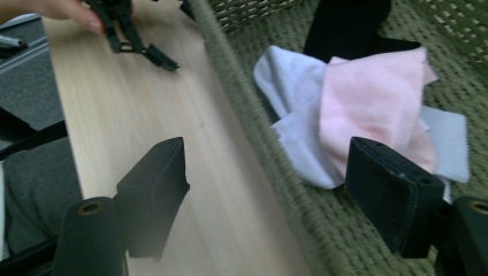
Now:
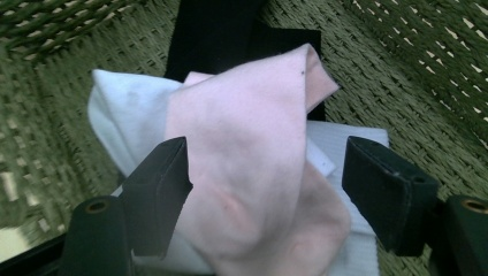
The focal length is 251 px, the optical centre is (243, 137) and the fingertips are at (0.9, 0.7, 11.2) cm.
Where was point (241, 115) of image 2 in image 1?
[380, 82]
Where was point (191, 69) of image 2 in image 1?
[334, 54]
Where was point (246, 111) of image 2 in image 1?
[384, 80]
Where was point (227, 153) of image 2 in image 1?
[368, 103]
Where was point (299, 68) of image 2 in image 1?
[421, 59]
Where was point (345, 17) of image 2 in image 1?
[438, 37]
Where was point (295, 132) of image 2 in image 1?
[414, 96]
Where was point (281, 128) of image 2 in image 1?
[406, 92]
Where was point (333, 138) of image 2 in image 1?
[424, 114]
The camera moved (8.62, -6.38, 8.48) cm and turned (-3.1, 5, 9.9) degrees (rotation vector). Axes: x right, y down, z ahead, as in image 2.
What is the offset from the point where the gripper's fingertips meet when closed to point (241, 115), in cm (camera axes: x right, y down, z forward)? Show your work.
Same point in image 1: (380, 82)
Lens distortion: small
Without the rotation = (380, 82) rotated by (3.1, -5, -9.9) degrees = (343, 50)
Parallax in x = 343 − 241 = 102 px
Pixels from centre = 343 − 243 = 100 px
Depth = (focal length × move right − pixels from centre × move ahead) / parallax = (251 × 8.62 − 100 × 8.48) / 102 = (2163.62 − 848) / 102 = 1315.62 / 102 = 12.9 cm
Right of the camera = (x − centre x) × depth / focal length = (241 − 243) × 12.9 / 251 = -0.1 cm
Down from the camera = (y − centre y) × depth / focal length = (115 − 137) × 12.9 / 251 = -1.1 cm
From the fingertips = (right, down, depth) − fingertips = (-0.1, -1.1, 12.9) − (0.9, 0.7, 11.2) = (-1.0, -1.8, 1.7) cm
Between the fingers? no
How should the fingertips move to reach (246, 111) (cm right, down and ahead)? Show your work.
Same point in image 1: (384, 80)
Lens distortion: small
Without the rotation = (384, 80) rotated by (3.1, -5, -9.9) degrees = (346, 47)
Parallax in x = 346 − 246 = 100 px
Pixels from centre = 346 − 243 = 103 px
Depth = (focal length × move right − pixels from centre × move ahead) / parallax = (251 × 8.62 − 103 × 8.48) / 100 = (2163.62 − 873.44) / 100 = 1290.18 / 100 = 12.9 cm
Right of the camera = (x − centre x) × depth / focal length = (246 − 243) × 12.9 / 251 = 0.2 cm
Down from the camera = (y − centre y) × depth / focal length = (111 − 137) × 12.9 / 251 = -1.3 cm
From the fingertips = (right, down, depth) − fingertips = (0.2, -1.3, 12.9) − (0.9, 0.7, 11.2) = (-0.7, -2.0, 1.7) cm
Between the fingers? no
